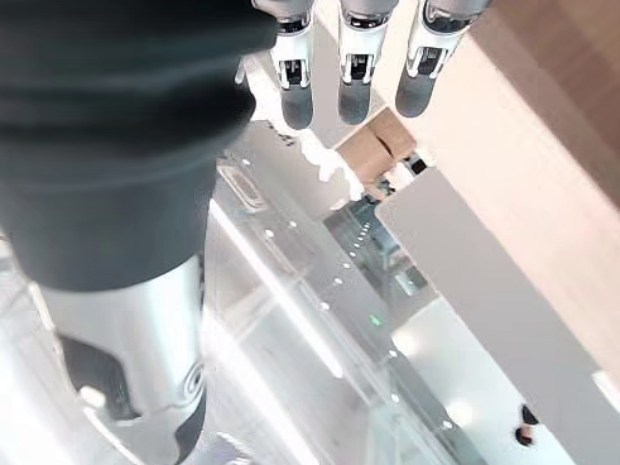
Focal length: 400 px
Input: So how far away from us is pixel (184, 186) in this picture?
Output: 6.6 cm
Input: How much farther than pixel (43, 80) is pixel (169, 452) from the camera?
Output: 4.9 cm
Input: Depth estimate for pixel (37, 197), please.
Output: 5.7 cm
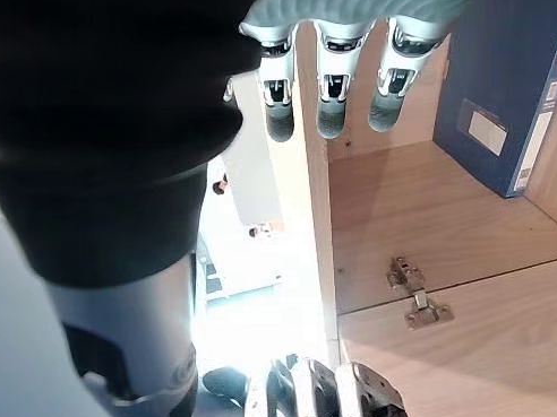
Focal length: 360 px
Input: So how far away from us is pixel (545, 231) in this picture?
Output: 43.3 cm
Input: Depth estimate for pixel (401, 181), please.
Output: 52.5 cm
